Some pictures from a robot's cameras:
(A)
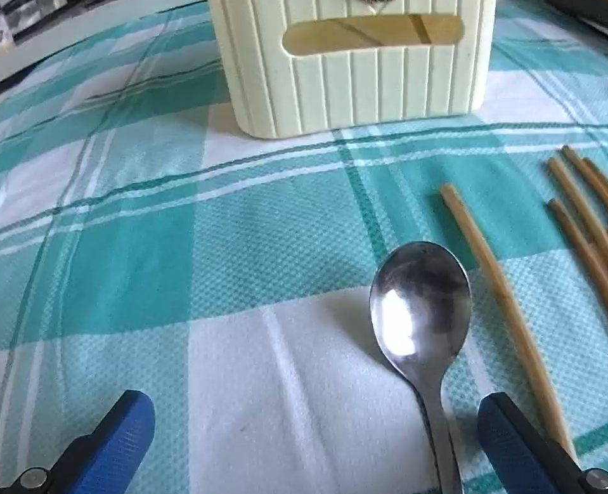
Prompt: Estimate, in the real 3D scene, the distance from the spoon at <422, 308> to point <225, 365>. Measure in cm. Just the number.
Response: 6.9

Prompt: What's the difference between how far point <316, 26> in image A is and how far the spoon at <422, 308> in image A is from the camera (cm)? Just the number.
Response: 5.6

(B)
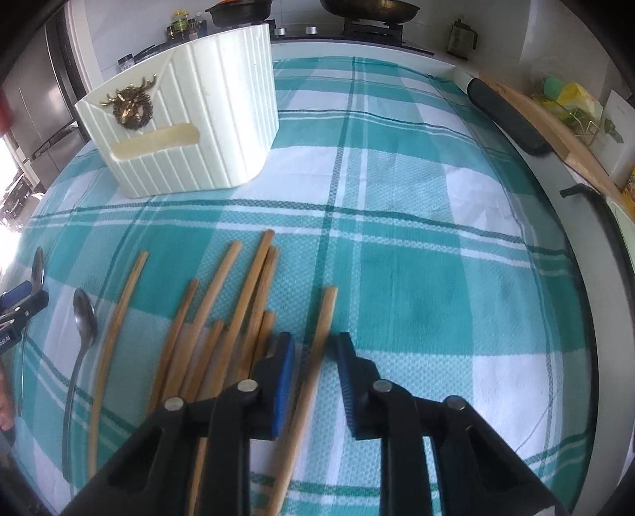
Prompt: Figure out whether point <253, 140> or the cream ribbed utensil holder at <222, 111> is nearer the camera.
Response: cream ribbed utensil holder at <222, 111>

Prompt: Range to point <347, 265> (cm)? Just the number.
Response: 14.9

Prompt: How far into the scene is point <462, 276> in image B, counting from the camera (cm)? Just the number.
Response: 14.2

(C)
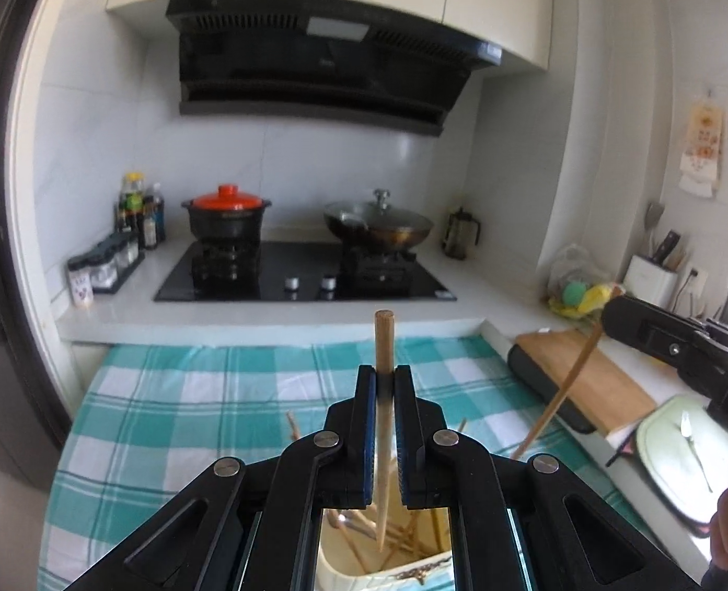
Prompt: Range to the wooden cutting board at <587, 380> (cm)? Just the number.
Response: 51.6

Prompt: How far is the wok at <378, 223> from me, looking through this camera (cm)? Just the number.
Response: 79.5

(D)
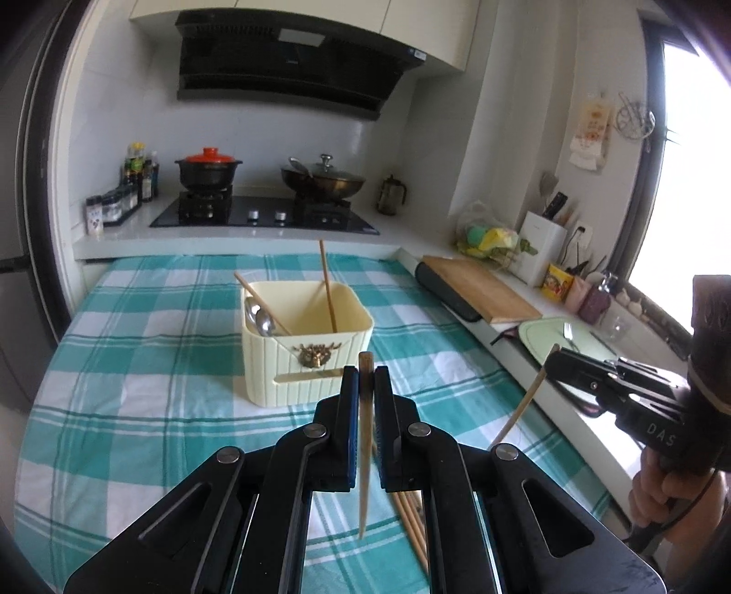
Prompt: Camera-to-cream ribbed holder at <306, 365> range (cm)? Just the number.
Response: 33.0

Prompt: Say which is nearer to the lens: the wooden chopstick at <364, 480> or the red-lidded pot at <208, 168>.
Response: wooden chopstick

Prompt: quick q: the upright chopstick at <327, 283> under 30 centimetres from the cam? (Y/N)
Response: N

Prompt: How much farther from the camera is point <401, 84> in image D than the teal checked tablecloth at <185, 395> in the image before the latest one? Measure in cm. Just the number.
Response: 60.8

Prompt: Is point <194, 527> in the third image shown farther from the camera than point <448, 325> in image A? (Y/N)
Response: N

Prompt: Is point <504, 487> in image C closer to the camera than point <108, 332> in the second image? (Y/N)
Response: Y

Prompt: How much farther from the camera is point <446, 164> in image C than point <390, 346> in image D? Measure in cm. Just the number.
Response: 63.3

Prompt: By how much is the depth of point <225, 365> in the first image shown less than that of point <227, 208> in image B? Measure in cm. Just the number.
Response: 4.4

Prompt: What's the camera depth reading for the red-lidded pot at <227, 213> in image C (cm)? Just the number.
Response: 72.0

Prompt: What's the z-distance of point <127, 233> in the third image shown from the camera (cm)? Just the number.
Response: 73.7

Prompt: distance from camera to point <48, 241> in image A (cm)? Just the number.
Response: 19.0

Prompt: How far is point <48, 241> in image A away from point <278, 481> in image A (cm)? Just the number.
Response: 18.1

